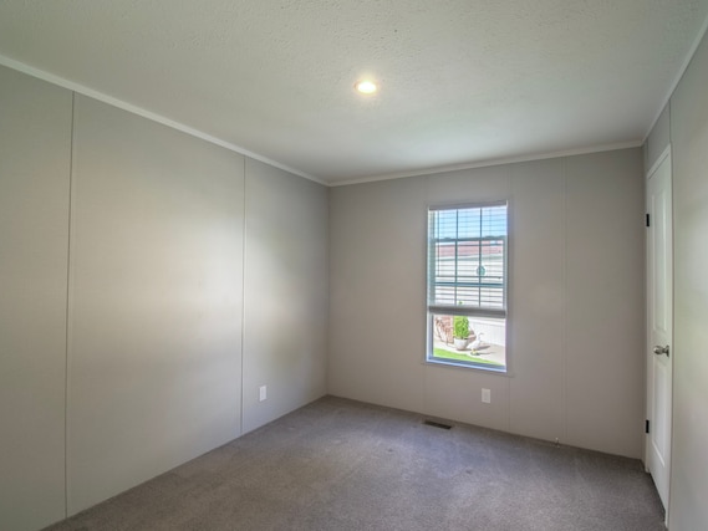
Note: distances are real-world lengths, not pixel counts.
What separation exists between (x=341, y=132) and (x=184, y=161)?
3.94ft

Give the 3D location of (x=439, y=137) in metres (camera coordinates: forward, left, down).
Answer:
(2.71, -0.68, -1.00)

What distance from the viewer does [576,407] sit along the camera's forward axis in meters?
2.87

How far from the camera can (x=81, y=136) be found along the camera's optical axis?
217 cm

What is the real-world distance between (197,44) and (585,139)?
2757 millimetres

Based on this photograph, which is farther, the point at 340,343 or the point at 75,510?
the point at 340,343

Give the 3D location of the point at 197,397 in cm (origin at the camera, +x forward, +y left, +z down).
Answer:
(279, 121, 103)

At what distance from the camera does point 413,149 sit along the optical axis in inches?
119

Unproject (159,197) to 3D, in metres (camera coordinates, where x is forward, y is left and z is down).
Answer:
(2.55, 1.37, -0.48)

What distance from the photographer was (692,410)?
1.57m

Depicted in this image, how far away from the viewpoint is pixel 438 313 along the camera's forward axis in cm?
357

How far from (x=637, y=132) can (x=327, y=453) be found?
3.44 m

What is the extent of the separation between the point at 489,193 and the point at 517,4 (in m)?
2.07

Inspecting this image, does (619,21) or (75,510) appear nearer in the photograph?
(619,21)

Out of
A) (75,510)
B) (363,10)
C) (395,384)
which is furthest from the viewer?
(395,384)

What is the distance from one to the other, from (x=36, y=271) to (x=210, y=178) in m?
1.29

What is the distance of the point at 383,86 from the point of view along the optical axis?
78.0 inches

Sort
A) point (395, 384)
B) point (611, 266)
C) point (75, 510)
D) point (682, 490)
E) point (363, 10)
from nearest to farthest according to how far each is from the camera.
point (363, 10) → point (682, 490) → point (75, 510) → point (611, 266) → point (395, 384)

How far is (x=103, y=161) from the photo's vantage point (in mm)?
2267

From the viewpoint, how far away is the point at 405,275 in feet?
12.2

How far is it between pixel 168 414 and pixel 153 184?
1646 mm

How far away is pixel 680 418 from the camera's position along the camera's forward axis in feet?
5.69

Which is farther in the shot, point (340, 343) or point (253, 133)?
point (340, 343)
